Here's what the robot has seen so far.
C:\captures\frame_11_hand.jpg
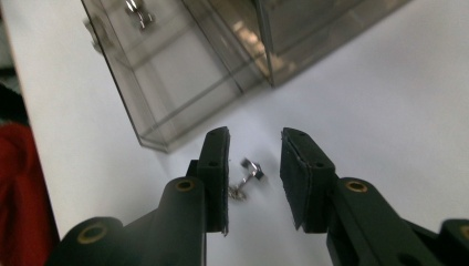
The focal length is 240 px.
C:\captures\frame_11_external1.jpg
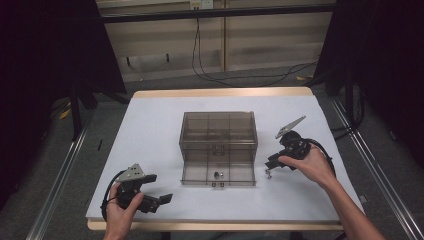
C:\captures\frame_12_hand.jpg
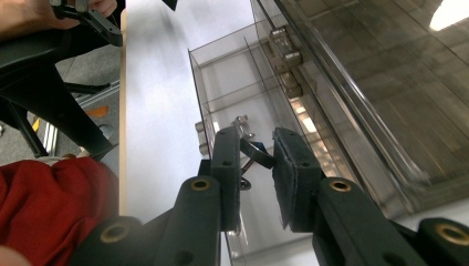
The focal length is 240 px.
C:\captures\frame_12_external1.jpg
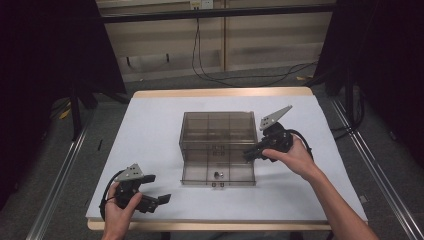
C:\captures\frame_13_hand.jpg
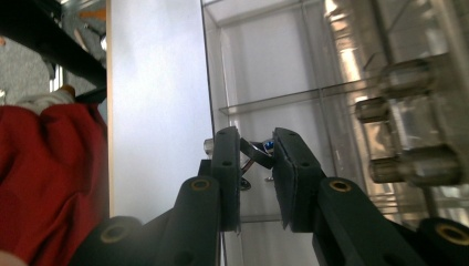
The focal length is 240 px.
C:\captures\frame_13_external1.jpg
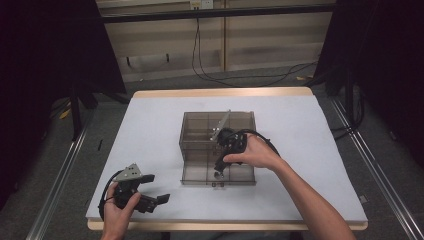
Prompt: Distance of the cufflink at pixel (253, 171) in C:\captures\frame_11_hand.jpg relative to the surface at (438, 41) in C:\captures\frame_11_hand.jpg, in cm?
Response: 12.9 centimeters.

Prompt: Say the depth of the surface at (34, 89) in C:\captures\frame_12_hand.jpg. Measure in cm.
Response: 39.7 centimeters.

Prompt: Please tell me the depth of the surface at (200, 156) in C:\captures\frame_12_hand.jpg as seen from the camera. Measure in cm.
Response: 23.6 centimeters.

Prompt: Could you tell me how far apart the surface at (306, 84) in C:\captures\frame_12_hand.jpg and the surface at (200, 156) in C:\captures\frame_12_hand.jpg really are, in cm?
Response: 12.2 centimeters.

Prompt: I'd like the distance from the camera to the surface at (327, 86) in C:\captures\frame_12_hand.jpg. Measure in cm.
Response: 12.8 centimeters.

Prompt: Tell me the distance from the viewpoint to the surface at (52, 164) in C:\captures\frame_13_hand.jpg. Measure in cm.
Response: 27.8 centimeters.

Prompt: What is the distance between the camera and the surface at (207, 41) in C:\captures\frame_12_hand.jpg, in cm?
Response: 32.1 centimeters.

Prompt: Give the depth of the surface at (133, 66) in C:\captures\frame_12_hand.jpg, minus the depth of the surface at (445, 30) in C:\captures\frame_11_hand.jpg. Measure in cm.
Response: 20.2 centimeters.

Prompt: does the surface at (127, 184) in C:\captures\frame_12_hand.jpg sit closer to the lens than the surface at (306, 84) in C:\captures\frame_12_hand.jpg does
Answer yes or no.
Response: No.

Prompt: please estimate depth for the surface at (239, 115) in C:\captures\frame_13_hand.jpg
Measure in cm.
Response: 17.1 centimeters.

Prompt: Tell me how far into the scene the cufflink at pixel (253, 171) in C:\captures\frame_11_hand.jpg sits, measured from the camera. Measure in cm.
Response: 13.0 centimeters.

